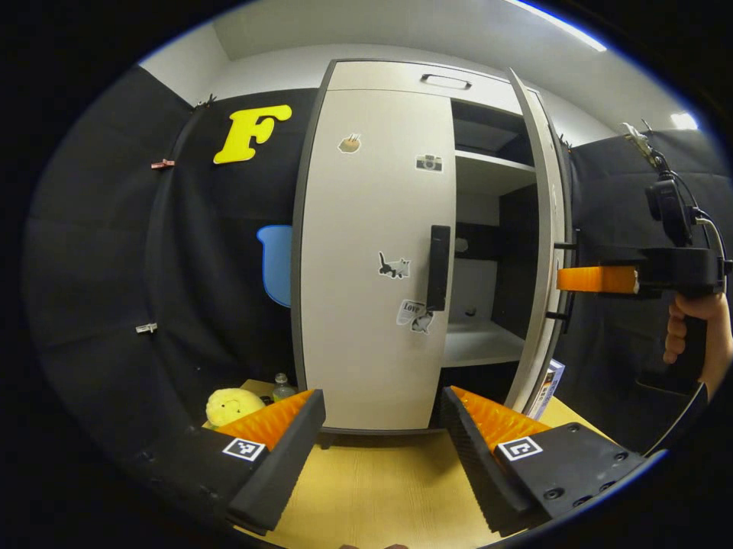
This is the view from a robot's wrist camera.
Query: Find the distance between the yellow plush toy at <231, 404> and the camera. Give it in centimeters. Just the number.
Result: 50.0
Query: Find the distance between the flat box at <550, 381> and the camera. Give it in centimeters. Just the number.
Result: 44.5
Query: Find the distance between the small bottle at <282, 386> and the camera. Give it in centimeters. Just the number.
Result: 54.4
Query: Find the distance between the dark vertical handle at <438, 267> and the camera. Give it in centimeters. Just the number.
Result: 35.4
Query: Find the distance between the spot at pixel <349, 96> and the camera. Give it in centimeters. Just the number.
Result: 36.1
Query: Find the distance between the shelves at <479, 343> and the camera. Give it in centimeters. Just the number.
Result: 52.5
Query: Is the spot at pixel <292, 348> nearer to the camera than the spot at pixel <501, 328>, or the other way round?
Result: spot at pixel <501, 328>
